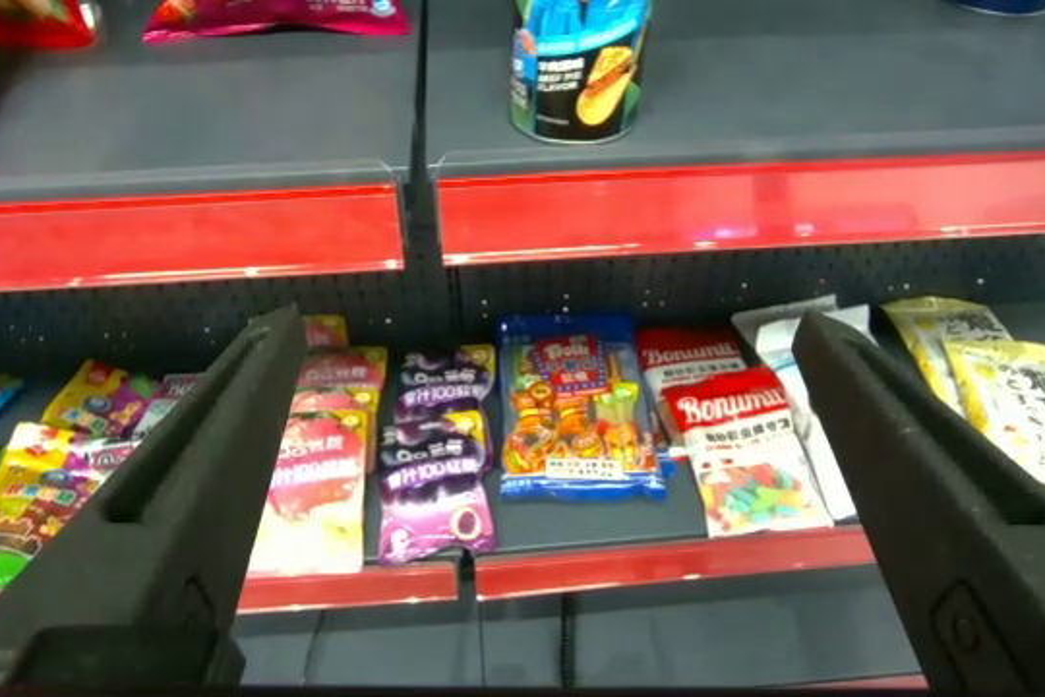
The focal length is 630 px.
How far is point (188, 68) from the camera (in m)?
0.380
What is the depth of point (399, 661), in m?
0.904
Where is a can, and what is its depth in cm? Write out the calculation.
Location: (577, 37)
Edges: (513, 71), (641, 71)
Size in the image = 641 - 513 = 128 px
Actual size: about 5.9 cm
Distance from the camera = focal length * actual size / size in the image = 630 * 5.9 / 128 = 29.0 cm
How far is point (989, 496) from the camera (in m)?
0.087
